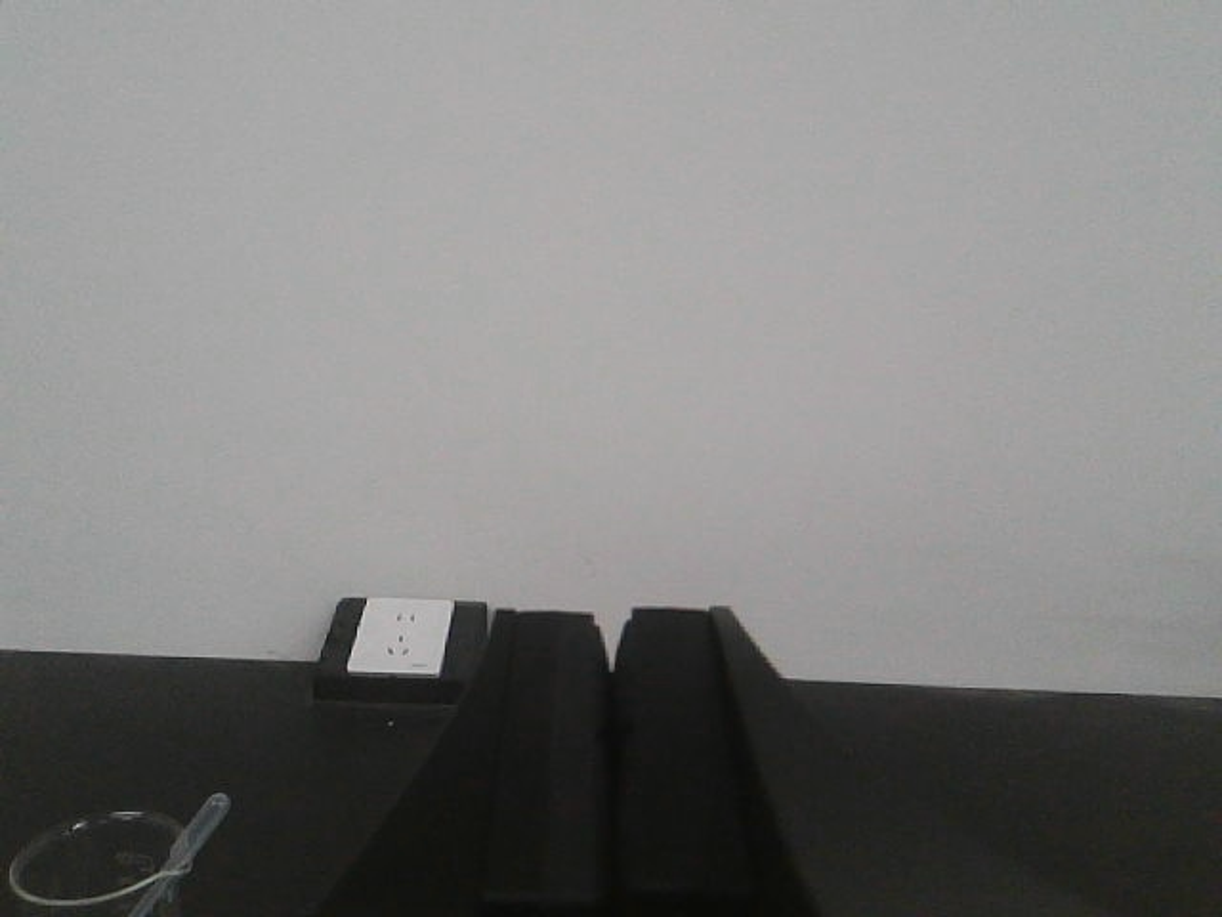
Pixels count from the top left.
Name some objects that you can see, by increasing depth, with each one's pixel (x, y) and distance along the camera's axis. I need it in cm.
clear plastic spoon: [214, 809]; 48.0 cm
clear plastic cup: [100, 864]; 49.7 cm
black white power outlet: [377, 650]; 88.6 cm

